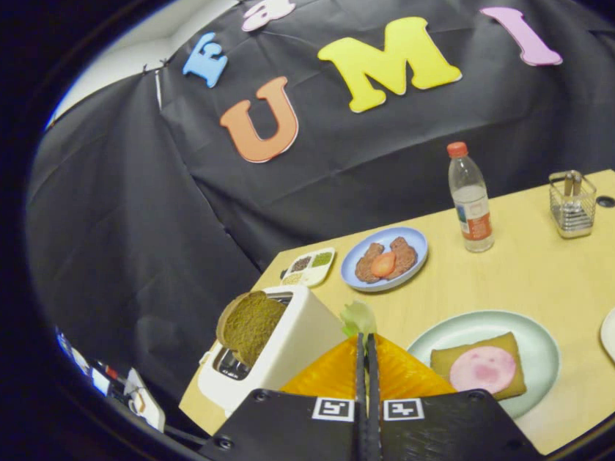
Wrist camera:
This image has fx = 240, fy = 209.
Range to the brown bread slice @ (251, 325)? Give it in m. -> 0.230 m
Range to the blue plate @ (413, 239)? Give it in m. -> 0.503 m
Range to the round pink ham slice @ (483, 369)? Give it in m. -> 0.166 m
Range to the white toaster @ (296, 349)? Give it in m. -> 0.223 m
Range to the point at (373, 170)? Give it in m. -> 0.707 m
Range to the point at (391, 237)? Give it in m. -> 0.566 m
